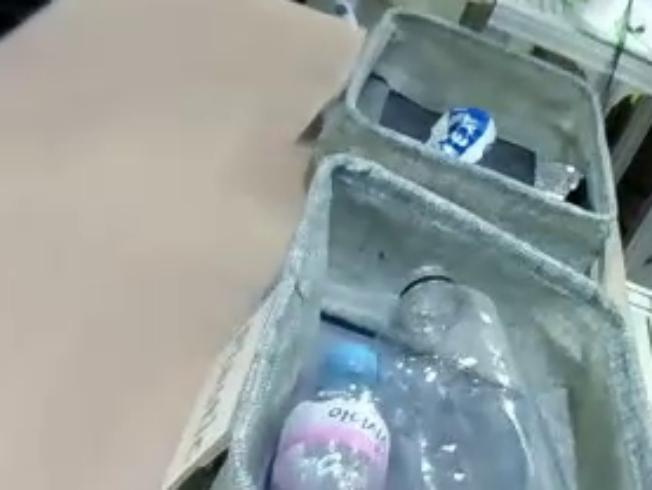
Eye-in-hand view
The spot at pixel [182, 3] lies at roughly 879 mm from the camera.
Comparing how far the spot at pixel [27, 267] and the spot at pixel [290, 333] are from the camera, the nearer is the spot at pixel [290, 333].
The direct distance between the spot at pixel [434, 286] and the spot at pixel [182, 3] works out to 497 mm.
